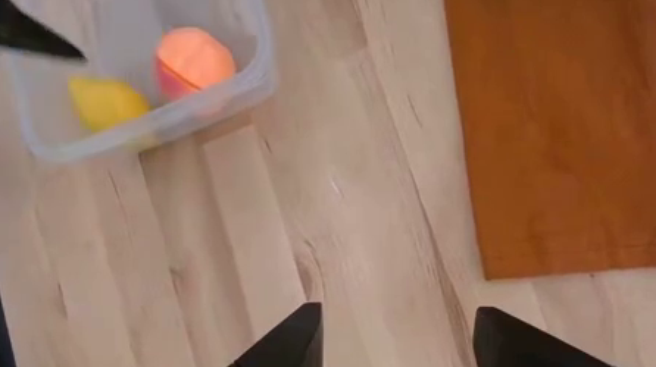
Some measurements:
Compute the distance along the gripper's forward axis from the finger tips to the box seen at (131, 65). 0.29 meters
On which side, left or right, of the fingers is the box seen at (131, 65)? Left
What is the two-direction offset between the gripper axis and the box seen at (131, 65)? Left 0.17 meters, up 0.06 meters
